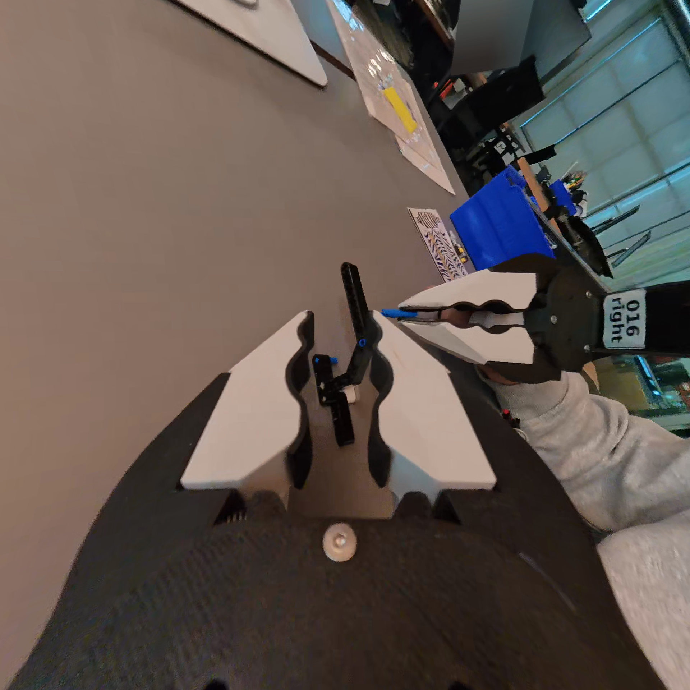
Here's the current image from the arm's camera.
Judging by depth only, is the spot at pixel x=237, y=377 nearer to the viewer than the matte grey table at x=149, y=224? Yes.
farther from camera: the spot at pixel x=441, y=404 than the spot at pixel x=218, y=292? No.
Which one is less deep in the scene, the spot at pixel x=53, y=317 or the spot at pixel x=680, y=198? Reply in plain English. Of the spot at pixel x=53, y=317 and the spot at pixel x=680, y=198, the one in front from the camera's view is the spot at pixel x=53, y=317.
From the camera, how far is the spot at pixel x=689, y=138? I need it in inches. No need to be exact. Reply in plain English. The estimated depth of the spot at pixel x=689, y=138 from the camera is 168 inches.
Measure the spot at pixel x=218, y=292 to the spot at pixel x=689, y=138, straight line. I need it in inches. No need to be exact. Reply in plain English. The Euclidean distance from the spot at pixel x=218, y=292 to the spot at pixel x=689, y=138 measures 286 inches.
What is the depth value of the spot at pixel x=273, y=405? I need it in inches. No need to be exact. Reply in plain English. The spot at pixel x=273, y=405 appears at a camera distance of 3 inches.
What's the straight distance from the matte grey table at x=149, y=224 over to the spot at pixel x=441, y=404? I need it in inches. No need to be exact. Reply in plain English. Between the matte grey table at x=149, y=224 and the spot at pixel x=441, y=404, the distance is 6 inches.
